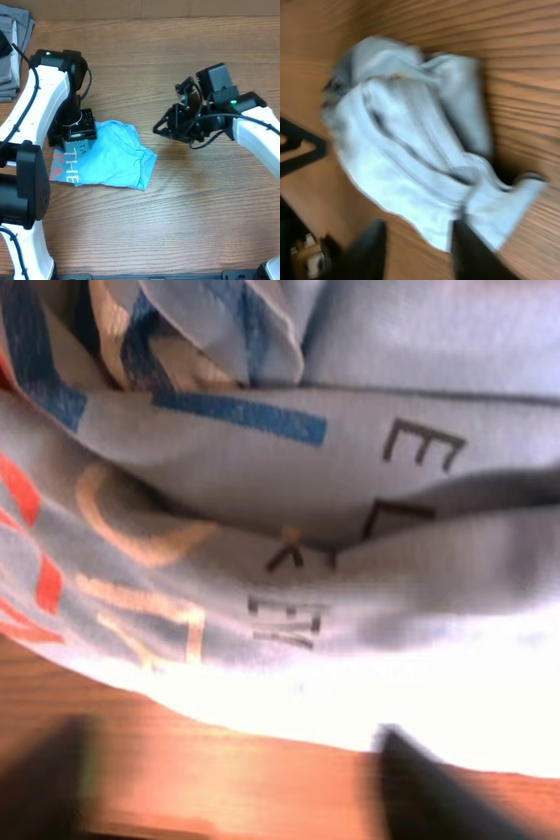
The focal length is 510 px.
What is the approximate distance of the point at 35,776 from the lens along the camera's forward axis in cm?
8.2

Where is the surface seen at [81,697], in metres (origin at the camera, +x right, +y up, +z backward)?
(-0.092, -0.064, -0.227)

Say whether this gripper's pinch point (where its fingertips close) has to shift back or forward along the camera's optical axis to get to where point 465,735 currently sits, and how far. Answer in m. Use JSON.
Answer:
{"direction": "forward", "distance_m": 0.065}

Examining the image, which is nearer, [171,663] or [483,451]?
[483,451]

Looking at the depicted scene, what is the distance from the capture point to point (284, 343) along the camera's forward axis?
0.09 m

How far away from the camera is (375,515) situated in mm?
101

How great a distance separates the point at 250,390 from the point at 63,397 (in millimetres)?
34

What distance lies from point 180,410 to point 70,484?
0.03 m

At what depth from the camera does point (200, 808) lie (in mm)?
305

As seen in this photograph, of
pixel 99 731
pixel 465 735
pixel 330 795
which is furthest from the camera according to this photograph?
pixel 330 795

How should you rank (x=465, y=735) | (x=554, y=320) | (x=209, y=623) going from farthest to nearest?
(x=465, y=735) → (x=209, y=623) → (x=554, y=320)

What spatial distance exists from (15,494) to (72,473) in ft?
0.07

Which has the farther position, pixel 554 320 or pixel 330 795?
pixel 330 795

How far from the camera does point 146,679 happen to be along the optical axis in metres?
0.15

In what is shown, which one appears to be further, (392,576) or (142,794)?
(142,794)

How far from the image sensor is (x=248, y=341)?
0.09 metres

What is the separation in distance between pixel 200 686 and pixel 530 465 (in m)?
0.10

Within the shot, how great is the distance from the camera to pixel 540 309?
0.09 m

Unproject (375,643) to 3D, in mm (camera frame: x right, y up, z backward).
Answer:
(19, -17, -105)

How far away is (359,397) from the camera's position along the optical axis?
0.10 m

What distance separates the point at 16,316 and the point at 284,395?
52 millimetres

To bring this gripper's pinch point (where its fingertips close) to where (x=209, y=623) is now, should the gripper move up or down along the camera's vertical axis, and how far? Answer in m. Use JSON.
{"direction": "up", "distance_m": 0.020}

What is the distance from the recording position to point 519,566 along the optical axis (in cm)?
9.5

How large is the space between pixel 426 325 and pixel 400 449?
0.84 inches

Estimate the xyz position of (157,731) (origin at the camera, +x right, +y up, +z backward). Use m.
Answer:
(-0.061, -0.086, -0.247)

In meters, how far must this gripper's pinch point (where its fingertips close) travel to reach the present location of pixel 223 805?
0.24

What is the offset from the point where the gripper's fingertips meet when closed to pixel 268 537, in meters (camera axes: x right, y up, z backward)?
(0.007, 0.039, -0.007)
